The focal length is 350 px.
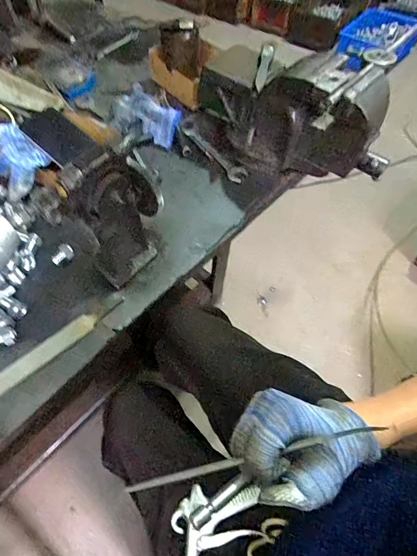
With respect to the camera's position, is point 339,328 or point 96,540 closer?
point 96,540

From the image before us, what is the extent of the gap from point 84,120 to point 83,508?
2.800ft

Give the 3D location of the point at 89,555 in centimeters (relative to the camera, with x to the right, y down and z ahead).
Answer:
(-27.4, 63.4, 76.1)

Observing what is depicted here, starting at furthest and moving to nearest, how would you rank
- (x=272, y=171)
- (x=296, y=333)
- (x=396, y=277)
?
(x=396, y=277), (x=296, y=333), (x=272, y=171)

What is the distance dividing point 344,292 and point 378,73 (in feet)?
2.52

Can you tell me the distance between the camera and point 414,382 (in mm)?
381

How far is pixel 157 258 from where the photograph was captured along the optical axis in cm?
50.7

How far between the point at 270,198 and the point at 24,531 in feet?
2.94

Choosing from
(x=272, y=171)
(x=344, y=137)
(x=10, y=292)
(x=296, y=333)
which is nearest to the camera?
(x=10, y=292)

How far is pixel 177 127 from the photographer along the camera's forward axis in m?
0.65

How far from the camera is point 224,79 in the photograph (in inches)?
23.31

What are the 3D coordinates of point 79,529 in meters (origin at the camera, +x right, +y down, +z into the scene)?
(-0.305, 0.587, 0.777)

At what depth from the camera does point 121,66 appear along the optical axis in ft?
2.62

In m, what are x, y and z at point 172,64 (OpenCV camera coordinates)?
(-0.077, -0.423, 0.692)

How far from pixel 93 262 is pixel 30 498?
67.0 cm

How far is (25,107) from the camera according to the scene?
63.2 cm

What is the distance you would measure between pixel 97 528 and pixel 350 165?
92.5 centimetres

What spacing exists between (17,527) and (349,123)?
1035 mm

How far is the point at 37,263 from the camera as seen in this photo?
1.540 feet

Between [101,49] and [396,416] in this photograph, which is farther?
[101,49]

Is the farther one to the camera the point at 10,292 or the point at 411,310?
the point at 411,310

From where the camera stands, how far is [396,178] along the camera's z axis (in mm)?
1712

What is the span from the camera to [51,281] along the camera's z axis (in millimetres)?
456
